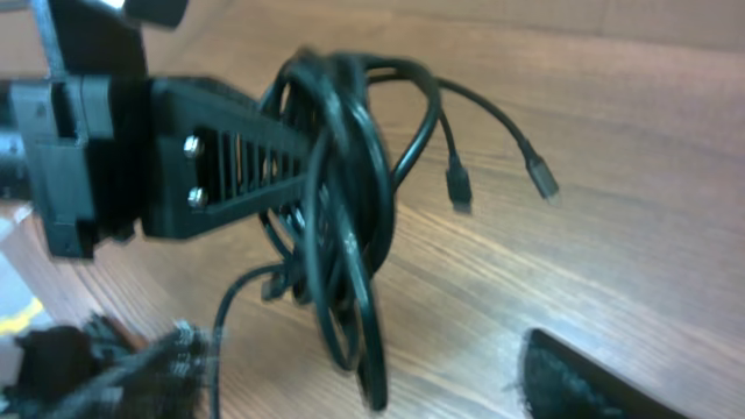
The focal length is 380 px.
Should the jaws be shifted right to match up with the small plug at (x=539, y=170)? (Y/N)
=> Y
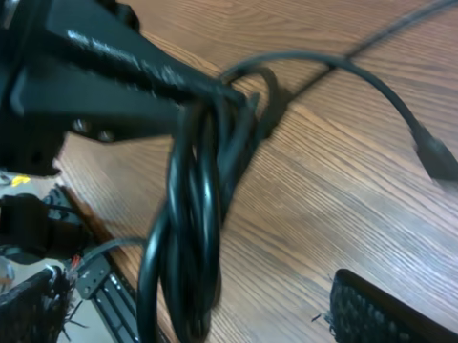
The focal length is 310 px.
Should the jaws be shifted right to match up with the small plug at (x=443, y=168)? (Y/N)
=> Y
